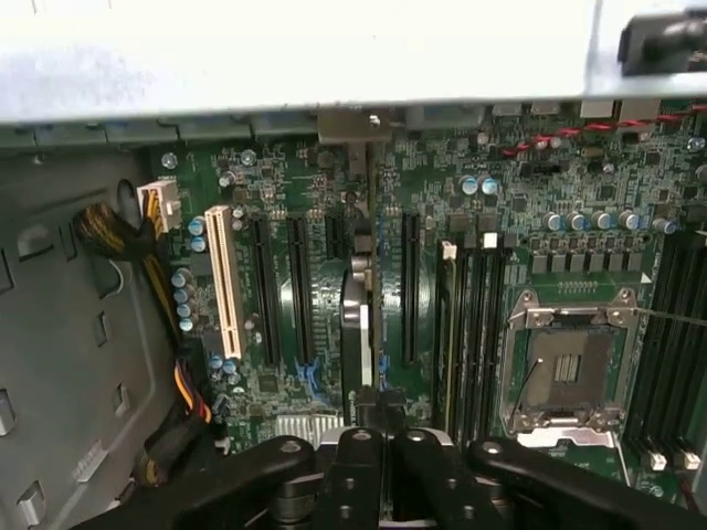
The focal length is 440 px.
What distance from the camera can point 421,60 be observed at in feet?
0.242

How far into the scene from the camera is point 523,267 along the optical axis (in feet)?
0.797

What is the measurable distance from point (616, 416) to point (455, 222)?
169mm

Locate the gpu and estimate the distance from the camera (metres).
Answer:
(359, 303), 0.180 metres

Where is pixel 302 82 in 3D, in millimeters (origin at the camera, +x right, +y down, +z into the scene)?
(-9, -33, 75)

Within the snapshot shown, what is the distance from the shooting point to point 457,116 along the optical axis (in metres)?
0.115

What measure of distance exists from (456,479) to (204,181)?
0.644 feet

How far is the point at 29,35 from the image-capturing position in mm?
73

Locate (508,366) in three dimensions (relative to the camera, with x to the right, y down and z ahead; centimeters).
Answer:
(9.5, 5.8, 26.2)

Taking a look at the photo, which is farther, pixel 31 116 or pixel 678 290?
pixel 678 290

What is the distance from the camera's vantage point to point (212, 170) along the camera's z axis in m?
0.229

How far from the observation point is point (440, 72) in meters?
0.074

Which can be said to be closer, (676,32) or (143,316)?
(676,32)

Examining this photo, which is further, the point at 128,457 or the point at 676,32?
the point at 128,457

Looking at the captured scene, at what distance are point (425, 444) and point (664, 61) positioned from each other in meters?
0.091

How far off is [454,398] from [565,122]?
16.7 centimetres

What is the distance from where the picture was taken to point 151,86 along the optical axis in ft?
0.248

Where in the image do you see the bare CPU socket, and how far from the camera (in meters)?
(568, 370), 0.263 meters

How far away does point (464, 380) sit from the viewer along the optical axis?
0.265m
